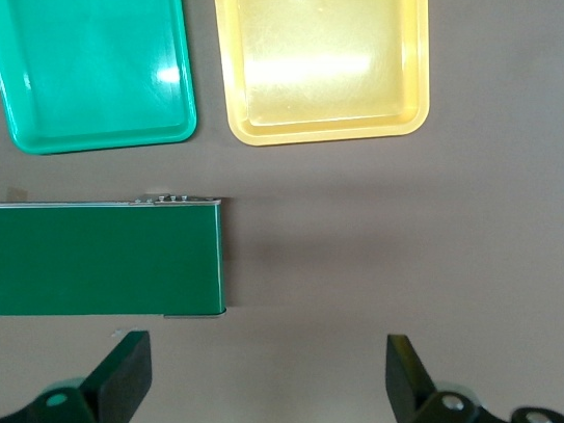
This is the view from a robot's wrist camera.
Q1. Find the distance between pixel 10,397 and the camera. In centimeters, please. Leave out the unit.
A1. 66.8

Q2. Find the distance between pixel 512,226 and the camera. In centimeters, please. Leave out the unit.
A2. 57.1

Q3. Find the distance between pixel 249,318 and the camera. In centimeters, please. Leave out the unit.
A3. 62.0

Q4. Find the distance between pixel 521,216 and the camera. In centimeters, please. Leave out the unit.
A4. 56.7

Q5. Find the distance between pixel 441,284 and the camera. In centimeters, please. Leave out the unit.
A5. 59.5

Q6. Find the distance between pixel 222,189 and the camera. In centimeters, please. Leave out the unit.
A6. 57.5

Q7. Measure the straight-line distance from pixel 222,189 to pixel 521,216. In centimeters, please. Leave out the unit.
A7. 43.4

